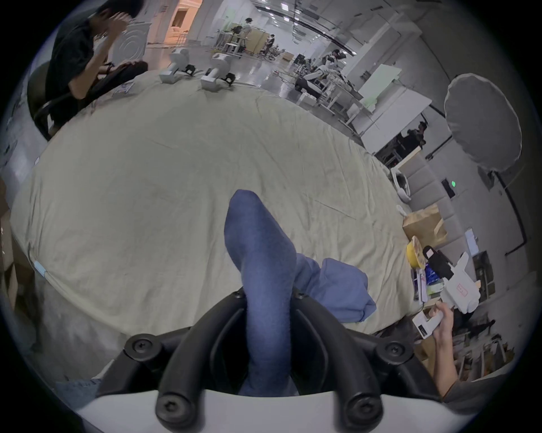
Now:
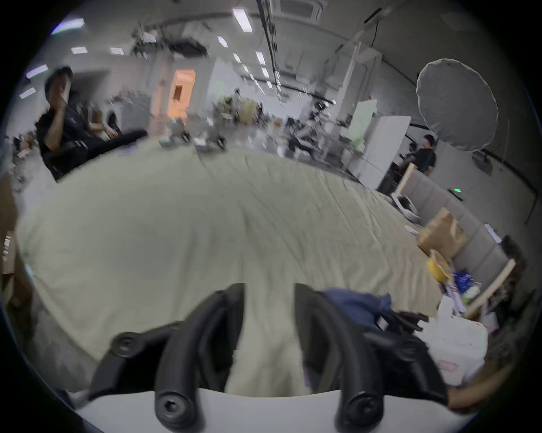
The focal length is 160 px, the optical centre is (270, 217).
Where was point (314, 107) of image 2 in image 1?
[331, 53]
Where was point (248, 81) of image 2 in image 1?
[262, 11]
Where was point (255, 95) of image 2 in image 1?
[268, 26]
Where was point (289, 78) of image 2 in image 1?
[310, 18]
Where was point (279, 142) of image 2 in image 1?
[285, 79]
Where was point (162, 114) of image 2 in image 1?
[158, 40]
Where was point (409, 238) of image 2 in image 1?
[397, 218]
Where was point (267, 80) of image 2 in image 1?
[284, 14]
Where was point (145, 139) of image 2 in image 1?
[144, 74]
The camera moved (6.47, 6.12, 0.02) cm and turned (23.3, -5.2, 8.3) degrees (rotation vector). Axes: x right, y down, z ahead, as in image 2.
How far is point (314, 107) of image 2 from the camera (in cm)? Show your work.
Match in image 1: (331, 53)
Lens distortion: too large to triangulate
Depth ≈ 345.5 cm
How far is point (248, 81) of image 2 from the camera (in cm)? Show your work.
Match in image 1: (262, 11)
Lens distortion: too large to triangulate
Depth ≈ 498.6 cm
